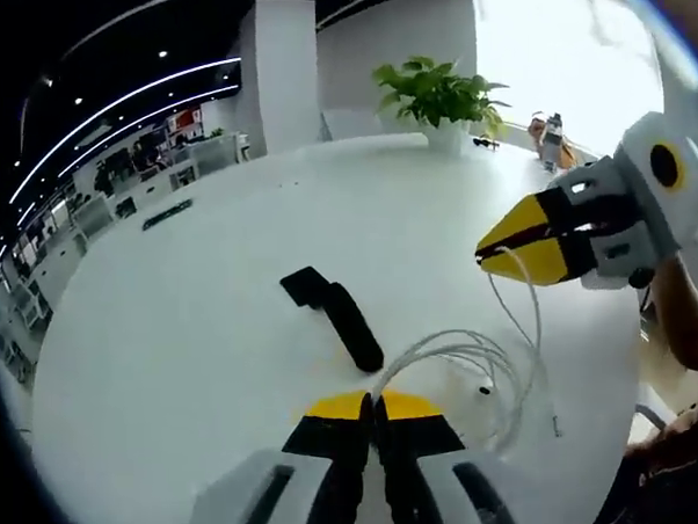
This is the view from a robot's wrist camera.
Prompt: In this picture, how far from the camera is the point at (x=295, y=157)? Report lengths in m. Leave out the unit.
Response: 0.765

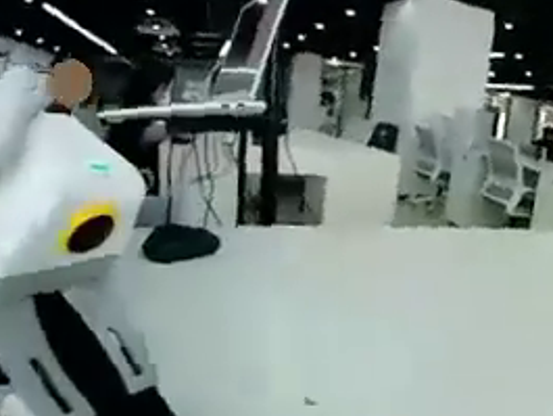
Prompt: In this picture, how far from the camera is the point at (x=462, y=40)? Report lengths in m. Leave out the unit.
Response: 4.186

